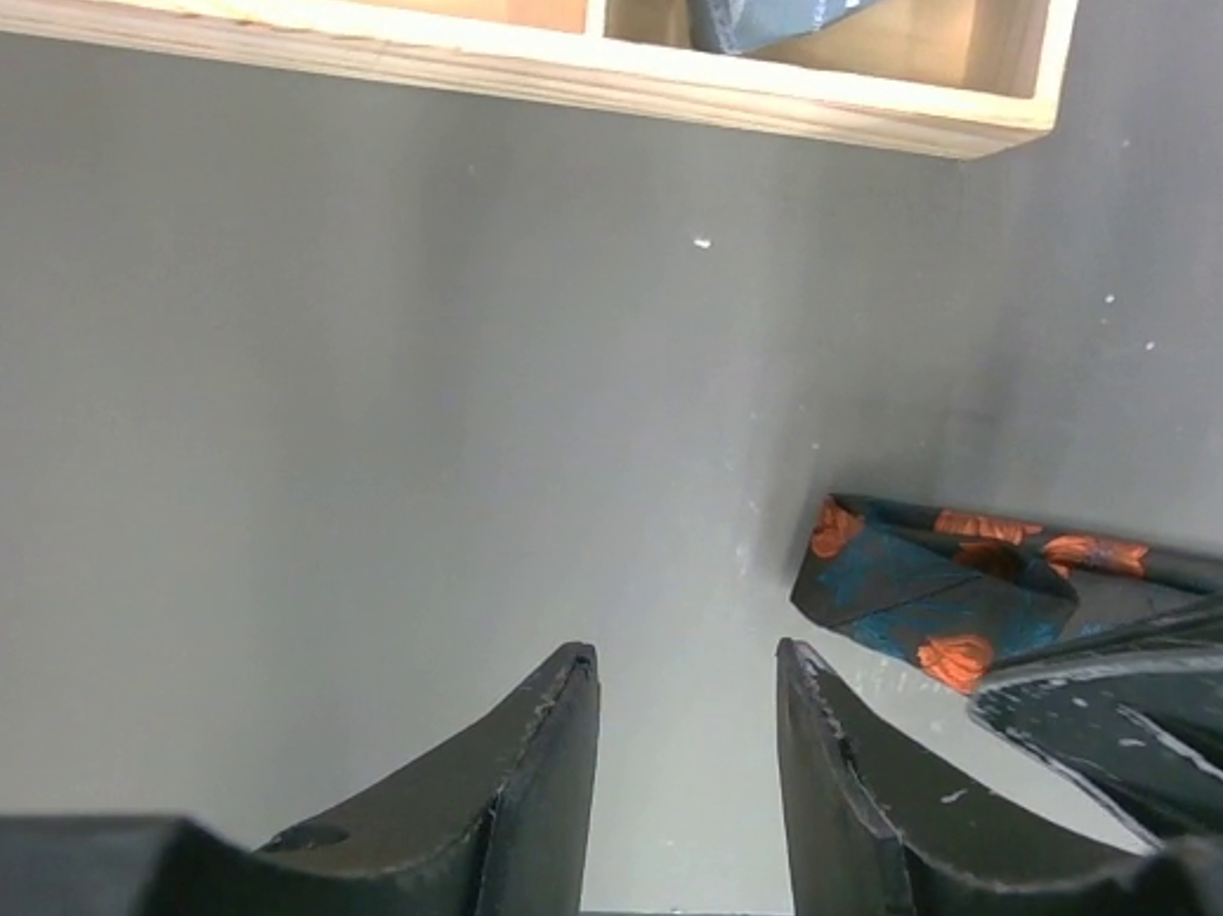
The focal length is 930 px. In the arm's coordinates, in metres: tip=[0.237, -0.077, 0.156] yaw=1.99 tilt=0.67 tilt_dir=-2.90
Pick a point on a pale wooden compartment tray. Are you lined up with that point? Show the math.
Pale wooden compartment tray: pixel (553, 34)
Going straight down, the gripper lands at: (624, 511)
Error right in the picture ≈ -0.018 m
Error up in the picture ≈ 0.120 m
Picture right, in the arm's axes = (cos(yaw), sin(yaw)) = (cos(1.99), sin(1.99)) = (-0.407, 0.913)
Picture up, in the arm's axes = (-sin(yaw), cos(yaw)) = (-0.913, -0.407)
Move = error right × picture right + error up × picture up = -0.018 × (-0.407, 0.913) + 0.120 × (-0.913, -0.407) = (-0.102, -0.065) m
Target = tip + move = (0.237, -0.077) + (-0.102, -0.065) = (0.135, -0.142) m
Length of the move = √((-0.102)² + (-0.065)²) = 0.121 m
Lined up (within 0.02 m)? 0.121 ≥ 0.02, so no
